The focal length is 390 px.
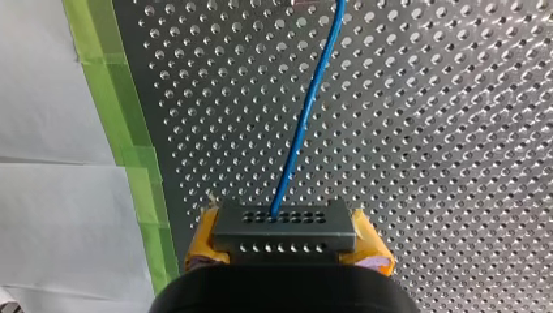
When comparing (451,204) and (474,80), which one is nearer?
(474,80)

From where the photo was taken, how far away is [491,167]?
1.328ft

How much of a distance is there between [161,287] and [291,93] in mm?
341

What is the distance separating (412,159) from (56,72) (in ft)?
1.245

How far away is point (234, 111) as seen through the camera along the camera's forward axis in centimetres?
40.5

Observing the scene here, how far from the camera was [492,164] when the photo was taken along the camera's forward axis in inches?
15.87

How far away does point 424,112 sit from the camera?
1.258ft

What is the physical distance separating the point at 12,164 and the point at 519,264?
616 millimetres

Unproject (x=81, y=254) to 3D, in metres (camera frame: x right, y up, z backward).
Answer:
(-0.275, -0.122, -0.551)

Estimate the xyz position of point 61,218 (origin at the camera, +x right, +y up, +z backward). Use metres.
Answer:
(-0.284, -0.067, -0.517)

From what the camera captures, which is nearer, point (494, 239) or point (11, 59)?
point (11, 59)

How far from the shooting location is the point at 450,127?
38.8cm

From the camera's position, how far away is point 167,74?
0.396 metres

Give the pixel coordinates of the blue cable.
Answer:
(307,110)

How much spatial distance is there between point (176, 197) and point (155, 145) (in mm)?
70

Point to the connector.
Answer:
(284, 226)

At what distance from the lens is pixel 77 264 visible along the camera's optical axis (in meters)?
0.564

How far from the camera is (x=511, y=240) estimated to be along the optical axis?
447 millimetres

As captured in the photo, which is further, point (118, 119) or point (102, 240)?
point (102, 240)
